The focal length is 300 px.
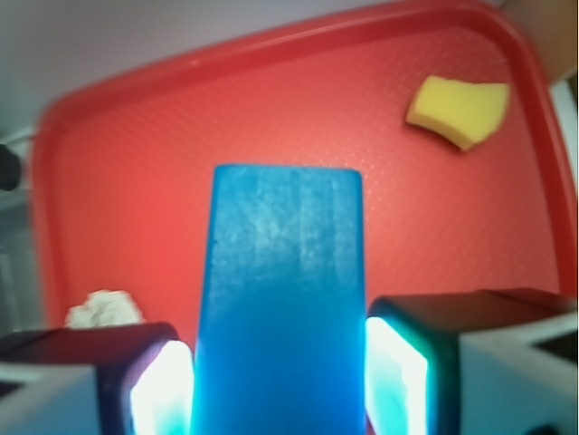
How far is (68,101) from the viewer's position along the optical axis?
266mm

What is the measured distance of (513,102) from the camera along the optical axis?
225mm

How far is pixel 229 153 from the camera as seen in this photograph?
254 mm

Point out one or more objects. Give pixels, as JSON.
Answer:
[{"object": "blue block", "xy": [281, 299]}]
